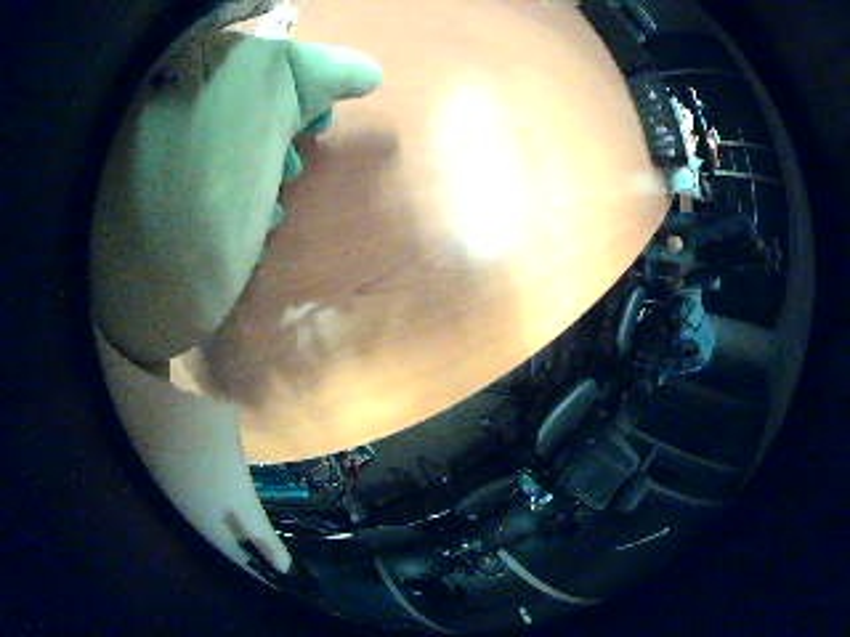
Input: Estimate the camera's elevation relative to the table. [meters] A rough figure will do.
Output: It's 0.12 metres up.
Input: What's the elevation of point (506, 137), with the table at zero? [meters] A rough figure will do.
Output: It's 0.00 metres up.
